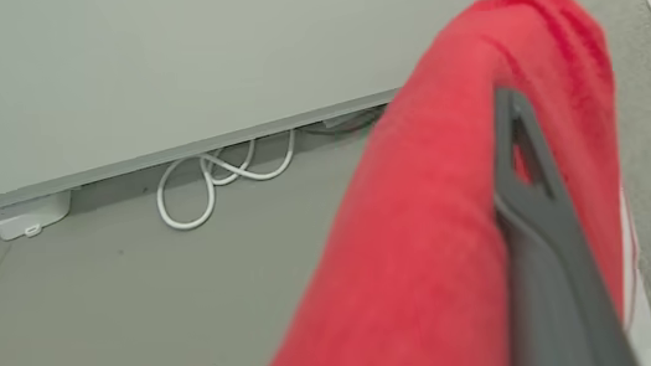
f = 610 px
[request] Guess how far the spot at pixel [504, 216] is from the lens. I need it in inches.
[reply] 3.2 inches
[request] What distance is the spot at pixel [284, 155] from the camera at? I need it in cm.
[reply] 94.6 centimetres
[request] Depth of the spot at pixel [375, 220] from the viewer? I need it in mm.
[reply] 85 millimetres
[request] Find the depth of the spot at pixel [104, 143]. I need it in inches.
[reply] 35.2 inches
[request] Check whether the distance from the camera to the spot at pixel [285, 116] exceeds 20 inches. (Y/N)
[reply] Y
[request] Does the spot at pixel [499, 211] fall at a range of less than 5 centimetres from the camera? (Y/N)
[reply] N
